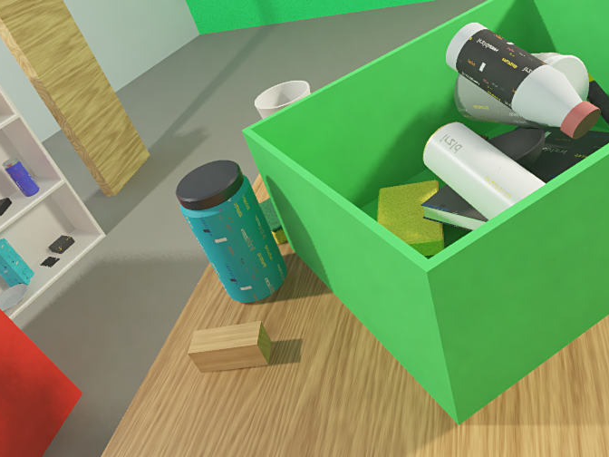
The bottle at x=519, y=80 lies at roughly 0.448 m from the camera.
The can at x=478, y=170 appears at a camera distance of 0.446 m.
The distance from the sponge at x=410, y=216 to the bottle at x=519, y=80 is 0.175 m.
Ranking the spot at x=452, y=322 and the jar at x=232, y=229 by depth, the farther comes out as the jar at x=232, y=229.
